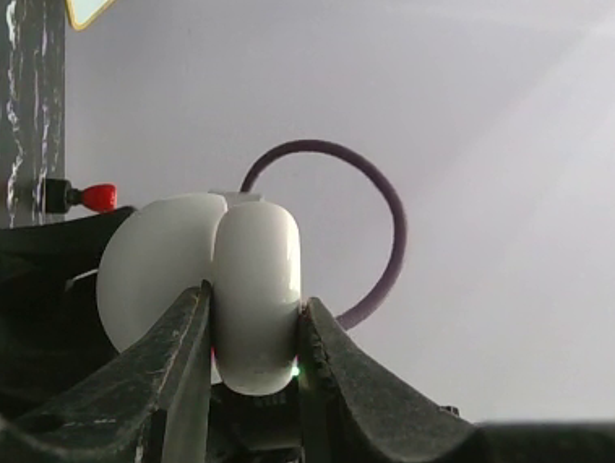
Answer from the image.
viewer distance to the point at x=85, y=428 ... 0.07 meters.
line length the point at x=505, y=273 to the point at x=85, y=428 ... 0.95 meters.
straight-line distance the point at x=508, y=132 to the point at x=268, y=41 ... 0.36 meters.
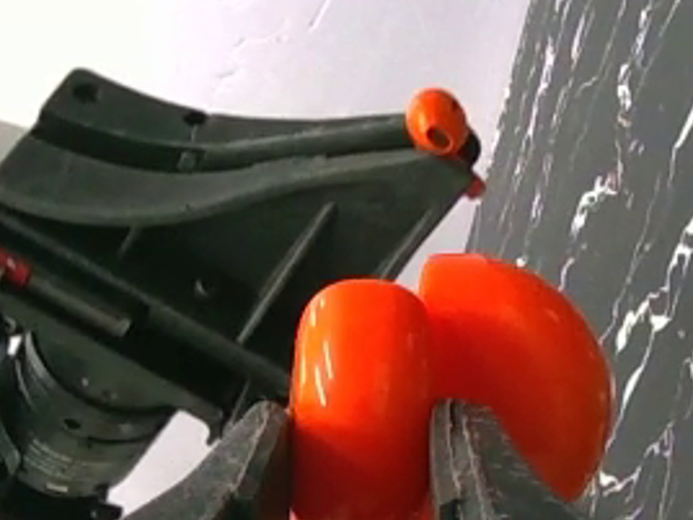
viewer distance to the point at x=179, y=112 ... 0.29 meters.
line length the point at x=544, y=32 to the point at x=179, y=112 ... 0.44 meters.
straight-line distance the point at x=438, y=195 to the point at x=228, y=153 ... 0.06 meters.
